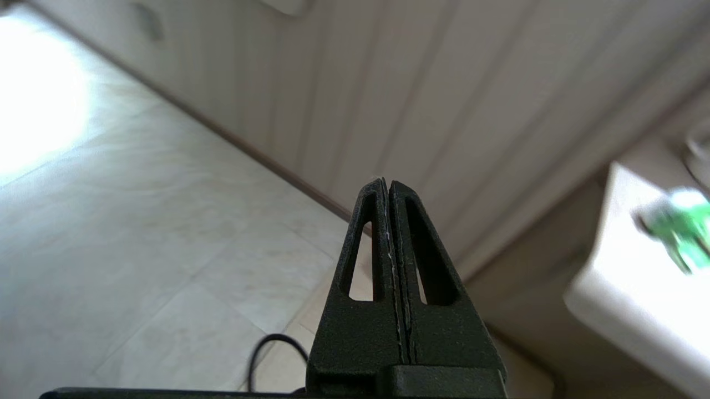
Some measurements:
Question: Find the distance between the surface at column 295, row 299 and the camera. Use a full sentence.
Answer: The camera is separated from the surface at column 295, row 299 by 1080 mm.

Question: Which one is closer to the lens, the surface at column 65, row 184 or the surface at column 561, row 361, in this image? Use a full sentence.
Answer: In the comparison between the surface at column 65, row 184 and the surface at column 561, row 361, the closer to the camera is the surface at column 561, row 361.

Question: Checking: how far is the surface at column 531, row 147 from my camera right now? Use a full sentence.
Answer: From where the picture was taken, the surface at column 531, row 147 is about 718 mm away.

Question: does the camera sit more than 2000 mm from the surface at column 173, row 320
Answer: no

